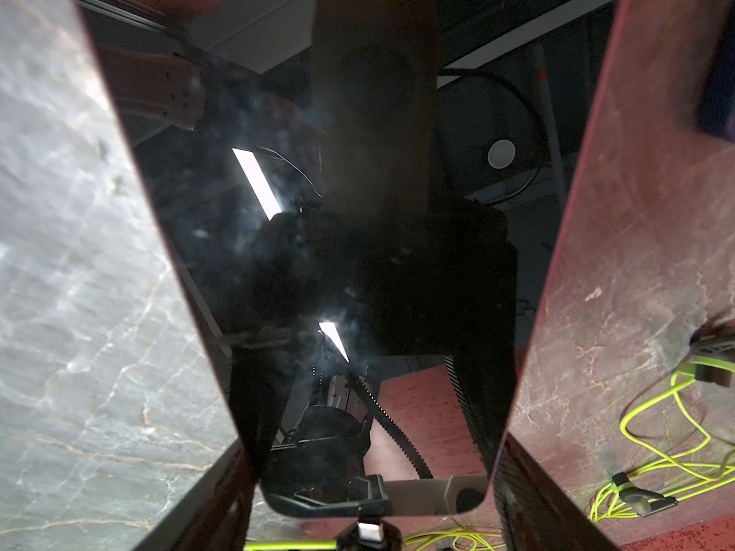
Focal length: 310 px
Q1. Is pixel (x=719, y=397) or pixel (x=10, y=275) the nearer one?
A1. Pixel (x=10, y=275) is closer.

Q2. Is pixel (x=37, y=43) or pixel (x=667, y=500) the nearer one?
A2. Pixel (x=37, y=43) is closer.

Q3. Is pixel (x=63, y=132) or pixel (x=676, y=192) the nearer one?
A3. Pixel (x=63, y=132) is closer.

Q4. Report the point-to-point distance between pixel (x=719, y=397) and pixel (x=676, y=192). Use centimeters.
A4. Around 17.1 centimeters.

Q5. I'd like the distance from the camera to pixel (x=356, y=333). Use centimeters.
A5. Looks like 7.3 centimeters.

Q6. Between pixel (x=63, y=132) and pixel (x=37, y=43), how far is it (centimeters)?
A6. Roughly 1.3 centimeters in a straight line.

